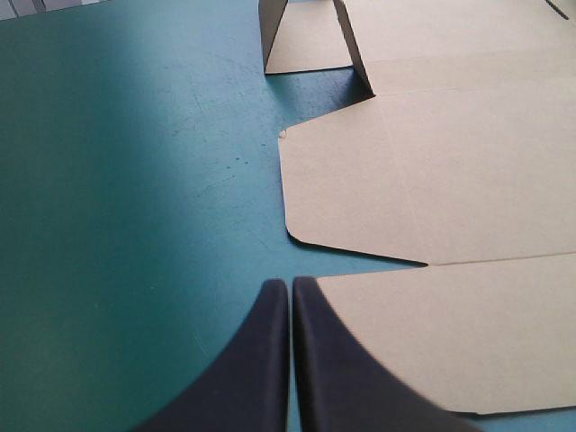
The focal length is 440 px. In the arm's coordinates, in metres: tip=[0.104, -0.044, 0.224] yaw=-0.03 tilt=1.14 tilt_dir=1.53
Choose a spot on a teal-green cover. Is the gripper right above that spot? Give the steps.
Teal-green cover: pixel (116, 180)
Spot straight below the gripper: below the picture
Offset right in the picture ≈ -0.147 m
Offset up in the picture ≈ 0.231 m
Picture right, in the arm's axes = (cos(yaw), sin(yaw)) = (cos(-0.03), sin(-0.03)) = (1.000, -0.030)
Picture up, in the arm's axes = (-sin(yaw), cos(yaw)) = (0.030, 1.000)
Move = offset right × picture right + offset up × picture up = -0.147 × (1.000, -0.030) + 0.231 × (0.030, 1.000) = (-0.140, 0.235) m
New position = tip + move = (0.104, -0.044) + (-0.140, 0.235) = (-0.036, 0.191) m
Length of the move = √((-0.140)² + 0.235²) = 0.274 m
Lined up (within 0.02 m)? 0.274 ≥ 0.02, so no
